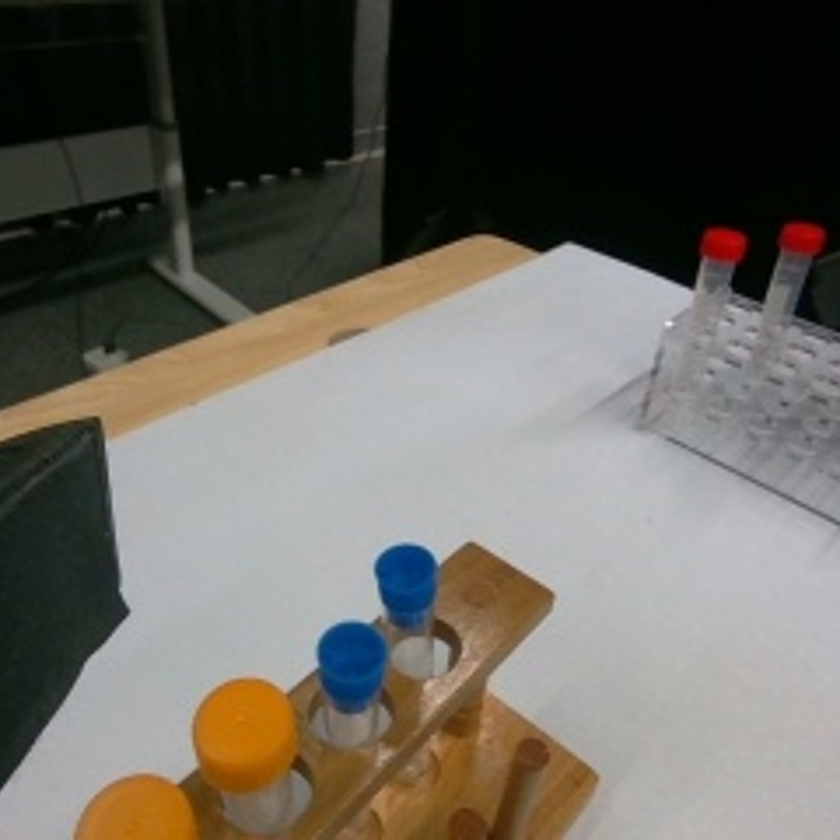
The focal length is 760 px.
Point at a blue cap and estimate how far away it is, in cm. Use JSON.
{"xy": [355, 645], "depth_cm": 17.8}
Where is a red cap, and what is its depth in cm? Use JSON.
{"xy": [726, 243], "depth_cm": 39.3}
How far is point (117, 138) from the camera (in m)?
1.670
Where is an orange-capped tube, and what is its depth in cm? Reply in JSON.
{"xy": [246, 733], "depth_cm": 15.5}
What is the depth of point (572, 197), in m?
1.286
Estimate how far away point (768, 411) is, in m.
0.418
